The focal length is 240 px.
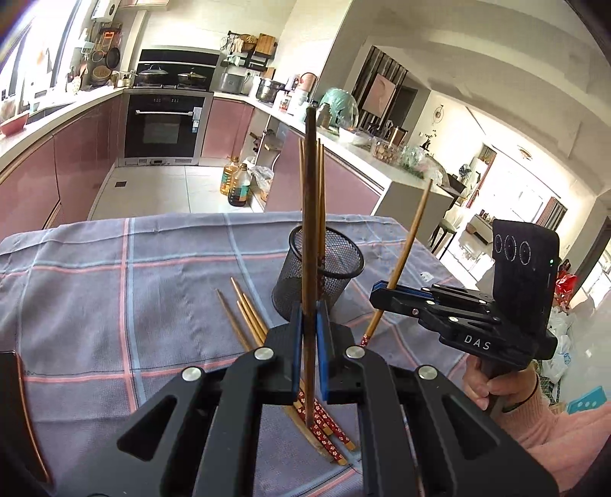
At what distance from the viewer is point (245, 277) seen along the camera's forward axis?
1.009 feet

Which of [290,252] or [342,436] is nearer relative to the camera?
[342,436]

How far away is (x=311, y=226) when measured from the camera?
104 millimetres

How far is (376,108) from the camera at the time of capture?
326.3 centimetres

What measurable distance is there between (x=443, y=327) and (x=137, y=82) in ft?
8.641

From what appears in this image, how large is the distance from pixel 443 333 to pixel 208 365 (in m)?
0.209

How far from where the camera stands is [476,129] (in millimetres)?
4537

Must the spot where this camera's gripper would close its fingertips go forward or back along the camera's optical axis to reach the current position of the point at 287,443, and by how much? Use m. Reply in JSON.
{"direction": "forward", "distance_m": 0.028}

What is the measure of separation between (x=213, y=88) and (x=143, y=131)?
86.2 centimetres

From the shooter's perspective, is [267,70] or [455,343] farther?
[267,70]

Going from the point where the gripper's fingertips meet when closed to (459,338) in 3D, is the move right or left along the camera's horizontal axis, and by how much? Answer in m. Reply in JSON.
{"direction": "right", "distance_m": 0.104}

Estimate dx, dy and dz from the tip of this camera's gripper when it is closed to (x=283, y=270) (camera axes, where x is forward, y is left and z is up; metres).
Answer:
(0.145, 0.028, 0.007)

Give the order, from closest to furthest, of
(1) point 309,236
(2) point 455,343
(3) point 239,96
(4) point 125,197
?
1. (1) point 309,236
2. (2) point 455,343
3. (4) point 125,197
4. (3) point 239,96

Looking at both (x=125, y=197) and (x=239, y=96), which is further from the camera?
(x=239, y=96)

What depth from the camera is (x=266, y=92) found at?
68.36 inches

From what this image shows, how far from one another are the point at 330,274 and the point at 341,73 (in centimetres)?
192.3

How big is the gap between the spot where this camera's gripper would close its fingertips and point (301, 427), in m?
0.142

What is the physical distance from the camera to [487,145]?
5.020m

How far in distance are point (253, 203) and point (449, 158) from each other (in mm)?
5369

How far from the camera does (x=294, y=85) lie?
1.596 meters

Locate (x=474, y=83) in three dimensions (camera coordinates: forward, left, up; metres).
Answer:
(2.210, -2.547, 2.483)

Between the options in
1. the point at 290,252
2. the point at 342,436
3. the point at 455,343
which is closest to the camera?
the point at 455,343

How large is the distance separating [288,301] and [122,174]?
2.237 meters

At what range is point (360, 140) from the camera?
1078 mm

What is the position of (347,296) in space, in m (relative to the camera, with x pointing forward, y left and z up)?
(0.344, -0.061, -0.073)

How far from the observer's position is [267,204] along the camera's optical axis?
5.325ft

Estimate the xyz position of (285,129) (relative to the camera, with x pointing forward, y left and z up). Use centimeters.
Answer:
(140.7, 13.9, 77.7)
